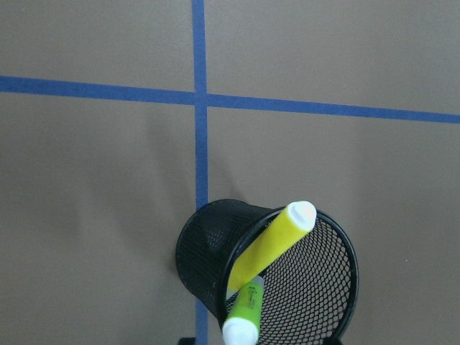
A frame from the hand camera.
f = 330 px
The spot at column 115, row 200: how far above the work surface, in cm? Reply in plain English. It's 0.0 cm up.
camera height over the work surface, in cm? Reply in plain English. The camera is at 24.6 cm.
